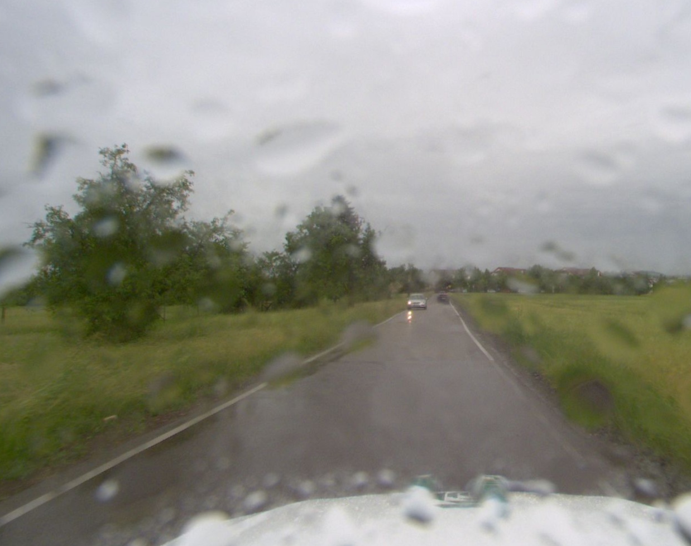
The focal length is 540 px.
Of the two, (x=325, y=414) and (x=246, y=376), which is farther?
(x=246, y=376)

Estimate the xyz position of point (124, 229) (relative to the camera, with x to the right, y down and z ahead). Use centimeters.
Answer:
(-551, -108, 1544)

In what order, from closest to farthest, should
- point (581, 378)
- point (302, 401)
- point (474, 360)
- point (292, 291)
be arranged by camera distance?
point (581, 378)
point (302, 401)
point (474, 360)
point (292, 291)

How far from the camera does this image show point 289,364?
12680 mm

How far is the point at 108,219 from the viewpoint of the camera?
16.2 meters

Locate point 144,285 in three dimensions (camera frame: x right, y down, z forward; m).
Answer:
(-4.62, 0.31, 14.17)

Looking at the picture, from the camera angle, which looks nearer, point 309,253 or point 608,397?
point 608,397

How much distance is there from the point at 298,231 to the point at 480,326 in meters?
27.9

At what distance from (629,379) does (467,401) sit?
2316 mm

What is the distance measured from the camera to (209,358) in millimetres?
10217

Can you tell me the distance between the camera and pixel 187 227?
16841 millimetres

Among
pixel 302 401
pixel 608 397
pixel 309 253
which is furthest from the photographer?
pixel 309 253

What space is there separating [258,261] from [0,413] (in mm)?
52701

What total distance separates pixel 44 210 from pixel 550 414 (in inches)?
547

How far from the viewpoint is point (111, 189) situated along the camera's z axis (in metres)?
16.0

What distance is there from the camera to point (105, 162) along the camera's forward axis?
52.3ft

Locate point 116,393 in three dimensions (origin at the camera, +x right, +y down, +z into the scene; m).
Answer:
(-2.91, 1.58, 7.83)

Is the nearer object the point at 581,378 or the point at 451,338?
the point at 581,378

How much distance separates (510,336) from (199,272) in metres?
9.33

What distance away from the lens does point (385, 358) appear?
43.2 feet

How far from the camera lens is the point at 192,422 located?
7.22 m

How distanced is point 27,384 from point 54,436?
1.85 metres

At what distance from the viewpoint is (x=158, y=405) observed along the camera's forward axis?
8.11 meters
